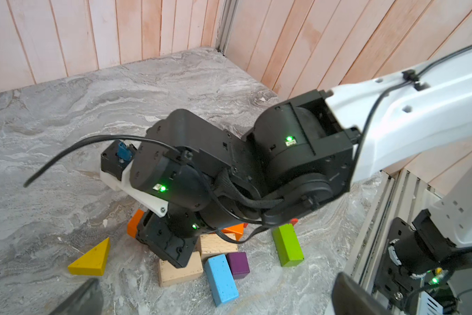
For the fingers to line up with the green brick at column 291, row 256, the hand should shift 12 centimeters to the right.
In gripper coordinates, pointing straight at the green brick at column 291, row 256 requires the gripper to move down.
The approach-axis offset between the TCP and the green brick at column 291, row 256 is 20 centimeters.
